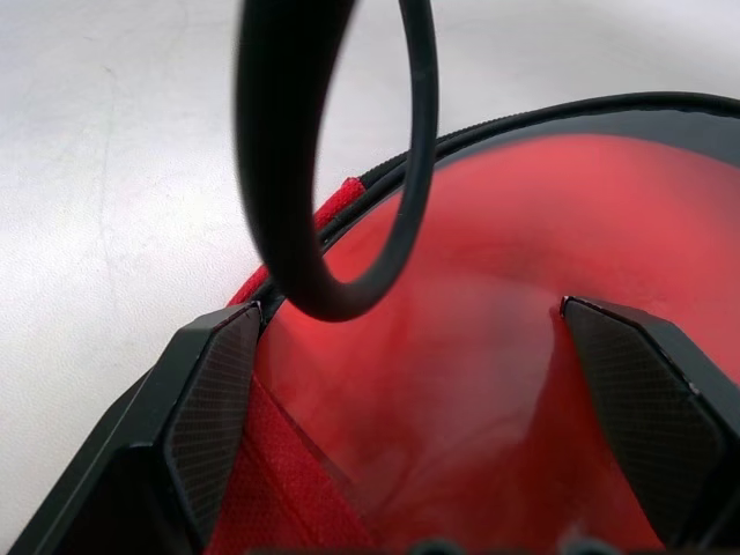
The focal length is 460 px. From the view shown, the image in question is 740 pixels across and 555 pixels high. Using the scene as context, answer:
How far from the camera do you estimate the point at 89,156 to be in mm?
143

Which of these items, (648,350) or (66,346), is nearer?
(648,350)

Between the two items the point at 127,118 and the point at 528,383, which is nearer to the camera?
the point at 528,383

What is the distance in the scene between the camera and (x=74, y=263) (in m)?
0.122

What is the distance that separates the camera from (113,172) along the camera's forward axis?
14.0cm

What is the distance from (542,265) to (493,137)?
37 millimetres

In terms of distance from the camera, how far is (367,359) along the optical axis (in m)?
0.097

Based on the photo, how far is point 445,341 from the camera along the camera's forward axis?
0.327 feet

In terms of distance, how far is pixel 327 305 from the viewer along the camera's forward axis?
0.075 metres

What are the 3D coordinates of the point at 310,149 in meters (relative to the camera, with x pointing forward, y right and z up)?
(0.054, -0.006, 0.015)

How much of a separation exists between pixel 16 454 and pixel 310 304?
0.078 m

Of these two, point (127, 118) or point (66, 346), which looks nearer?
point (66, 346)

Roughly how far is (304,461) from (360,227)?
0.052 m

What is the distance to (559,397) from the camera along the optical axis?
3.74 inches

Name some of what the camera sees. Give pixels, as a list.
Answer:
- black cable [280, 172]

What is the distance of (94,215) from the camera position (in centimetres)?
13.1

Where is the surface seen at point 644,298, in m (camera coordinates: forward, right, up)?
(0.106, 0.066, -0.005)

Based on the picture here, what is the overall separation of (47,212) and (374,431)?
114mm
